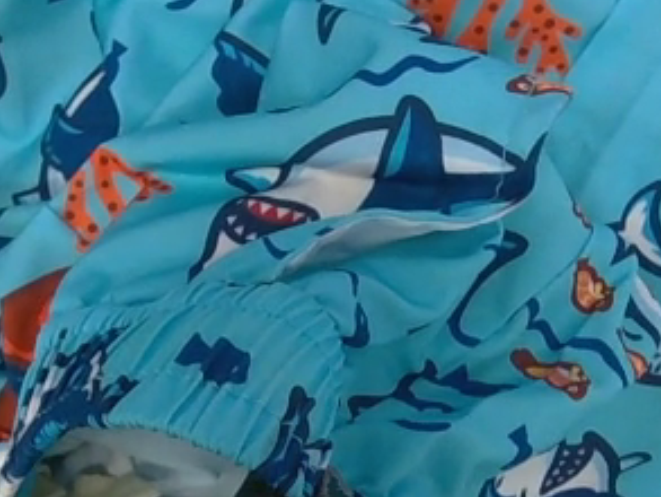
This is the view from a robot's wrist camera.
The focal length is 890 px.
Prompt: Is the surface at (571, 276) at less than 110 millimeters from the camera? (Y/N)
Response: N

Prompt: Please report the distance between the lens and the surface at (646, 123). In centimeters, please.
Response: About 23.5 centimeters

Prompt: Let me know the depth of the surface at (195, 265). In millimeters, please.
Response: About 182 millimeters

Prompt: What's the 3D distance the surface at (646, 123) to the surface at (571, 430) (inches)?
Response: About 3.2 inches

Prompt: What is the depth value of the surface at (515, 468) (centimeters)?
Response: About 21.0 centimeters

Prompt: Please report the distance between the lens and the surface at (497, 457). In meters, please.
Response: About 0.207 meters

